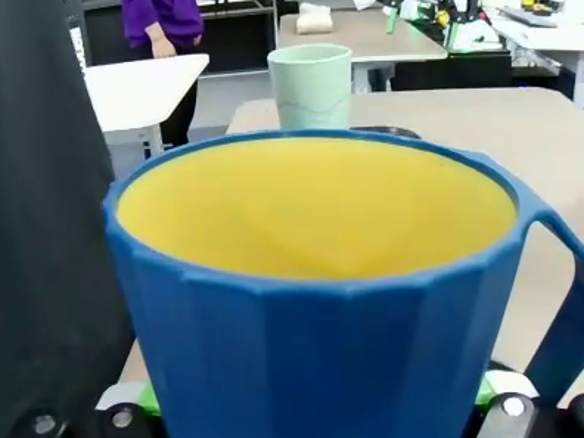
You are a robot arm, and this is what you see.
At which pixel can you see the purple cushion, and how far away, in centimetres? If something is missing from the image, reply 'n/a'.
n/a

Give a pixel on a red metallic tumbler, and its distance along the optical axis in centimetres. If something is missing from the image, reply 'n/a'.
n/a

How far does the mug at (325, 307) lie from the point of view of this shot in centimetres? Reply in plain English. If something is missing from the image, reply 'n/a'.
Looking through the camera, the mug at (325, 307) is about 6.4 centimeters away.

